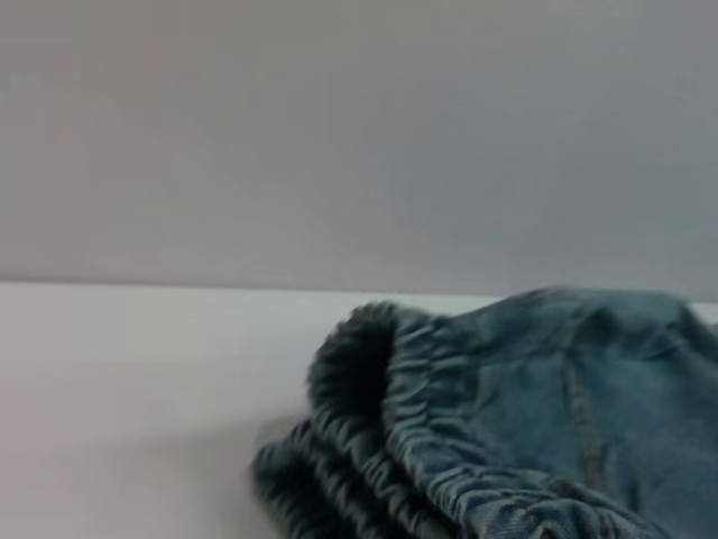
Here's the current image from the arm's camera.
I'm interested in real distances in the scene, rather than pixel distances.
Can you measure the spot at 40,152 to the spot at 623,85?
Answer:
The 3D distance between the spot at 40,152 and the spot at 623,85 comes to 31.8 centimetres.
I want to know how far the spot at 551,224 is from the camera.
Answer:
The camera is separated from the spot at 551,224 by 46.8 centimetres.
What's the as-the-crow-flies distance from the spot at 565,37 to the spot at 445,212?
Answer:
From the spot at 565,37 to the spot at 445,212 it is 12.0 centimetres.
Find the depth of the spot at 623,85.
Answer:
The spot at 623,85 is at a depth of 40.5 centimetres.
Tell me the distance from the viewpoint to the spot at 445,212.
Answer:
The spot at 445,212 sits 42.7 centimetres from the camera.
